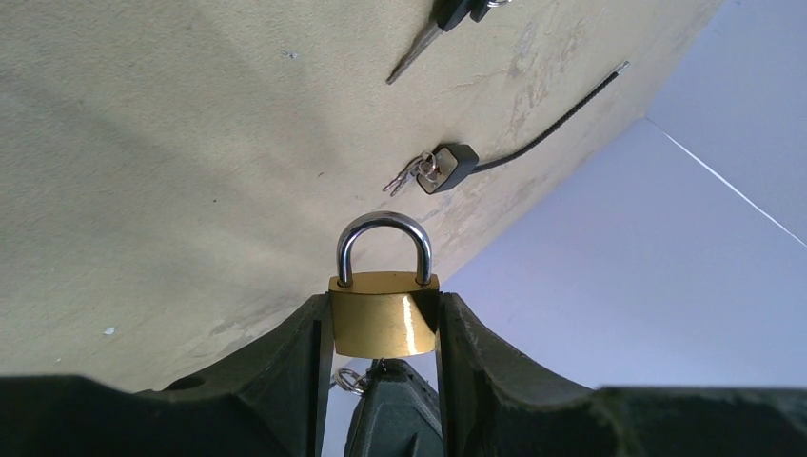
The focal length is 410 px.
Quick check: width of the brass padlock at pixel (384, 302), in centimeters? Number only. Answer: 3.7
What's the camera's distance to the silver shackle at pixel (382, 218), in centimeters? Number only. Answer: 12.3
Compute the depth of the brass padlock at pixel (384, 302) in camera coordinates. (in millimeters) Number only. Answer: 135
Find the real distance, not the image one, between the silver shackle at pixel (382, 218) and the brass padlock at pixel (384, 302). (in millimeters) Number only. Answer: 30
